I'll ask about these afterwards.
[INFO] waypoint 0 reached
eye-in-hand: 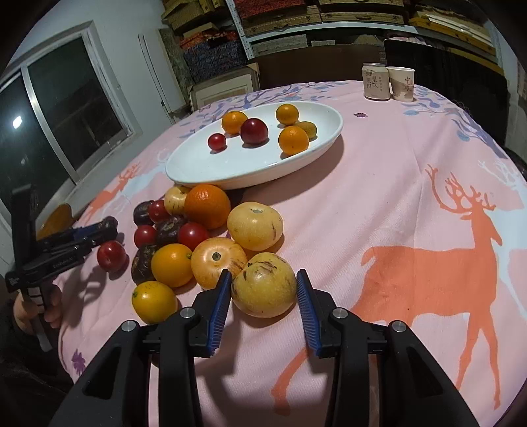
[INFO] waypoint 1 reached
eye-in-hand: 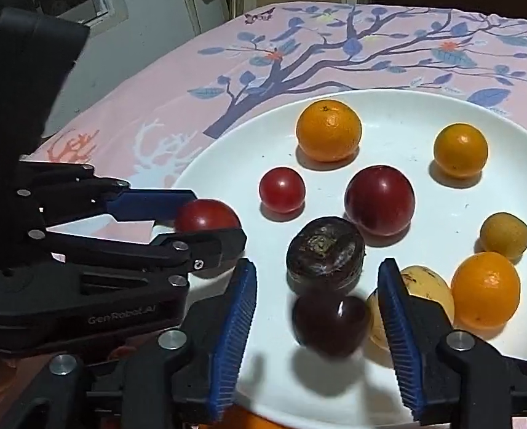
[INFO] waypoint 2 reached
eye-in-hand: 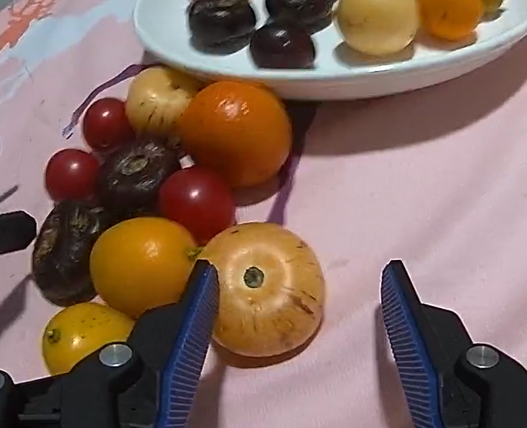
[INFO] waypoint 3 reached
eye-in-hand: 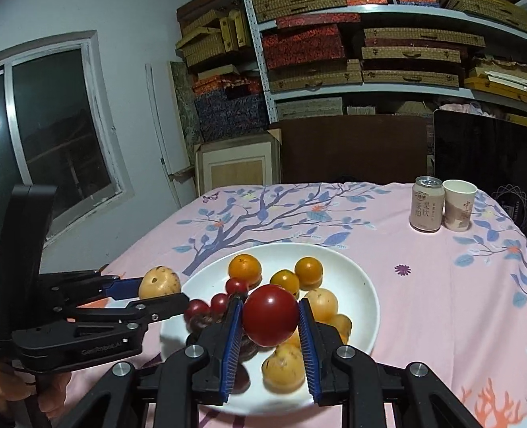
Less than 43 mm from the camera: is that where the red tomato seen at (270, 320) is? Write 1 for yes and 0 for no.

0

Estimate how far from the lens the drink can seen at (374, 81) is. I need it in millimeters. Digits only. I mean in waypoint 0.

317

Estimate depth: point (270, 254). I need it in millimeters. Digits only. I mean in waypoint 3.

367

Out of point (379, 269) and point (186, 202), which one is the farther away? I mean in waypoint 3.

point (186, 202)

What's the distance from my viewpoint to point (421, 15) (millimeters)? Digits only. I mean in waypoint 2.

189

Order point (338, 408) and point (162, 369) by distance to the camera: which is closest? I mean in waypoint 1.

point (162, 369)

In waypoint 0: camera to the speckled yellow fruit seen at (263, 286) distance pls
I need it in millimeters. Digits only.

105

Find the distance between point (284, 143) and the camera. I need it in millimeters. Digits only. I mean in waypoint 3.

1400

